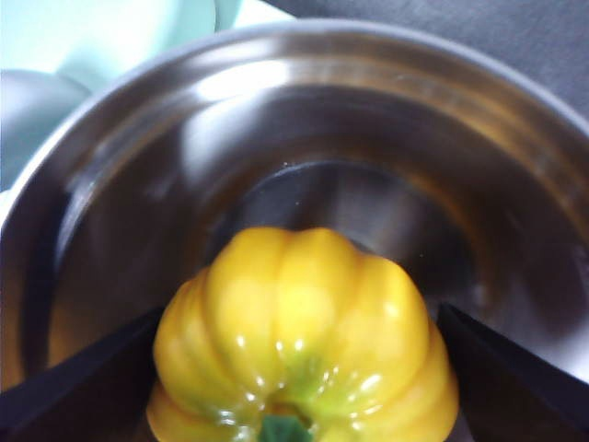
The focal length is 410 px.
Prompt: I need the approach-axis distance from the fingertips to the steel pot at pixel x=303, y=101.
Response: 25 millimeters

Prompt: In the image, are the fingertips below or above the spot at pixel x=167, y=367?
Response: above

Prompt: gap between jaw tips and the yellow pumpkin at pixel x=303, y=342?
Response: 38 millimeters

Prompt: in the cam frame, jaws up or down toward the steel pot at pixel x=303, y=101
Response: up

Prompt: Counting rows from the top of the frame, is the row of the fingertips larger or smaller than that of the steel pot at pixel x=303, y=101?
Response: larger

